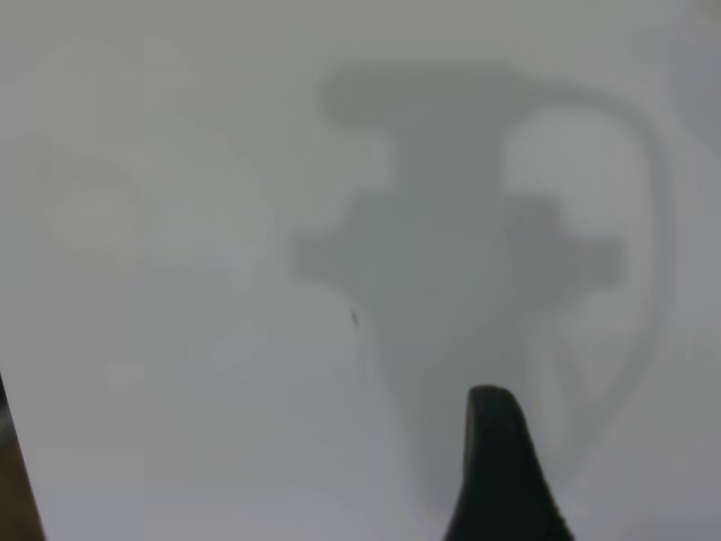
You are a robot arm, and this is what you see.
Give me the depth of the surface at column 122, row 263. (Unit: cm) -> 42 cm
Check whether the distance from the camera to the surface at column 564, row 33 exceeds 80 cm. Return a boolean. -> False
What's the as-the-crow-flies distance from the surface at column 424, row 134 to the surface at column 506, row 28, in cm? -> 7 cm
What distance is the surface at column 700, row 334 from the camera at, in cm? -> 36 cm
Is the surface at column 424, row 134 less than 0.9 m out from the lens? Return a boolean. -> True
